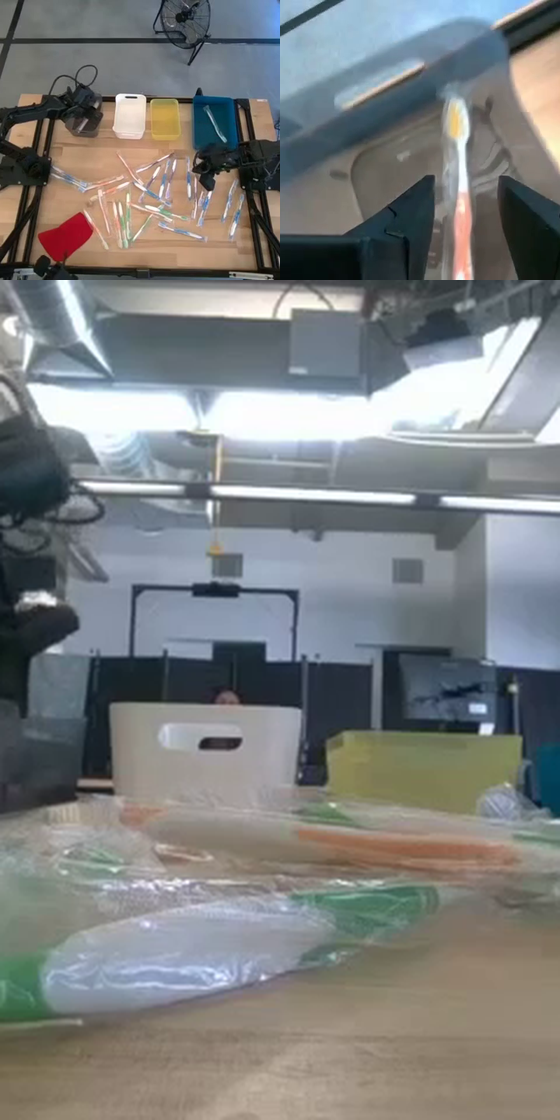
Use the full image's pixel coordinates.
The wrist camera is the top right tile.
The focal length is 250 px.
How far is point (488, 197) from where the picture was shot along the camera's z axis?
0.575 ft

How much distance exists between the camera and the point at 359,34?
1323 millimetres

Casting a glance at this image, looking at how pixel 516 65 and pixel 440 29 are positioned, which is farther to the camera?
pixel 516 65

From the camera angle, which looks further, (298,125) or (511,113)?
(511,113)

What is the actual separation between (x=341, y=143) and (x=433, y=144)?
2.75 inches

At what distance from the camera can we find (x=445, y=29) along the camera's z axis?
13.1cm

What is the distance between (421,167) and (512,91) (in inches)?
3.67

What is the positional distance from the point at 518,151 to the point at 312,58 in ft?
4.541

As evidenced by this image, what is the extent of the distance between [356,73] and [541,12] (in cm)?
15.5

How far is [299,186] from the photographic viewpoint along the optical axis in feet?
0.662

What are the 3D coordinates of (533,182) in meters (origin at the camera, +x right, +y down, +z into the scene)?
(0.081, 0.031, 0.172)

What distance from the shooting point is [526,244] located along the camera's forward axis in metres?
0.074

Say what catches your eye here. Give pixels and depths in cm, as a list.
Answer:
- grey bin [386,140]: 20.5 cm

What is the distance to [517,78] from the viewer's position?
198 mm

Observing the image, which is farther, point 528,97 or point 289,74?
point 289,74

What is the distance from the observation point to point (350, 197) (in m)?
0.197

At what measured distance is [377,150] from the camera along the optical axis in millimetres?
205

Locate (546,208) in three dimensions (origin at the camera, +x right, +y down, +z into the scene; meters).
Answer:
(0.037, 0.020, 0.071)
